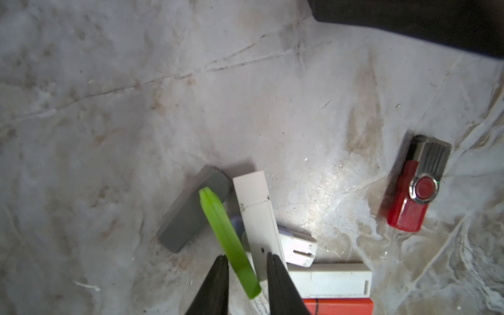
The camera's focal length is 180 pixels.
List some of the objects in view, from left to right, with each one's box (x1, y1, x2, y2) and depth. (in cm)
- white rectangular block: [280, 231, 317, 267], 10.4 cm
- white rectangular block: [288, 263, 372, 298], 10.8 cm
- red USB flash drive: [388, 135, 451, 232], 10.2 cm

